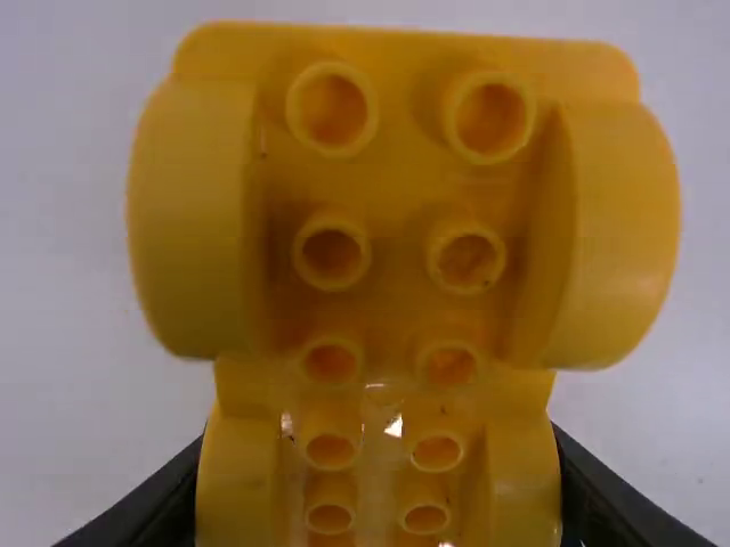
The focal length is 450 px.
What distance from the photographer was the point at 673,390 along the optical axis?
153 mm

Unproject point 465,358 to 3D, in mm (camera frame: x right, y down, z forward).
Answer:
(12, 11, 60)

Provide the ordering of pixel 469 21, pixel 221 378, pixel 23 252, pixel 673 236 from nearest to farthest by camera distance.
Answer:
pixel 673 236 < pixel 221 378 < pixel 469 21 < pixel 23 252

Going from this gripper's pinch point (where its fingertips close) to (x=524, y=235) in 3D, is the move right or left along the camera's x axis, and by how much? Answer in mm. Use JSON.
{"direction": "right", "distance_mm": 18}

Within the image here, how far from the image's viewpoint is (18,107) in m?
0.134

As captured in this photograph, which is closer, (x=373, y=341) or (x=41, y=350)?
(x=373, y=341)

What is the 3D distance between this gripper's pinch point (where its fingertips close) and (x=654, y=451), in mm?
122

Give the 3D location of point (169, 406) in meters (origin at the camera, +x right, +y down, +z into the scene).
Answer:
(-0.074, 0.046, 0.158)

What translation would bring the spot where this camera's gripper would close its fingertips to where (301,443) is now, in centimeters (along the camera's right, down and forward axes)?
(-1.2, -0.9, -2.6)

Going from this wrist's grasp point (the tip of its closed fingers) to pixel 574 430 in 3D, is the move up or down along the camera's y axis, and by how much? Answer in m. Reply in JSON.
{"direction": "down", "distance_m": 0.020}

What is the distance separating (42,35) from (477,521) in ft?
0.552

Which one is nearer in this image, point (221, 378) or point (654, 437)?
point (221, 378)

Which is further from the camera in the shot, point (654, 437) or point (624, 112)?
point (654, 437)

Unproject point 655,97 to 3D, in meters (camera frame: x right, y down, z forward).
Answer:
(0.082, -0.053, 0.129)

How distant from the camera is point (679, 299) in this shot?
14.4 cm

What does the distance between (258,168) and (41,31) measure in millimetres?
128

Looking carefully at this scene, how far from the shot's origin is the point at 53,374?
156 mm

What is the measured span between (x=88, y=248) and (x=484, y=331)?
0.454 feet

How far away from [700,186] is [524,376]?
112 millimetres

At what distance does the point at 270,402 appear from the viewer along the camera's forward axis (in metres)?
0.069

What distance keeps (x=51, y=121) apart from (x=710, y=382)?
0.755 ft

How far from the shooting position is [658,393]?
6.02 inches

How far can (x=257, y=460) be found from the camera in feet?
0.218

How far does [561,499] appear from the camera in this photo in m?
0.070

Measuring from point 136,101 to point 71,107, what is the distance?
0.020 metres

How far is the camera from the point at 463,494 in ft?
0.252

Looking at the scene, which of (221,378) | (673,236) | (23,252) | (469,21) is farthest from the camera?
(23,252)
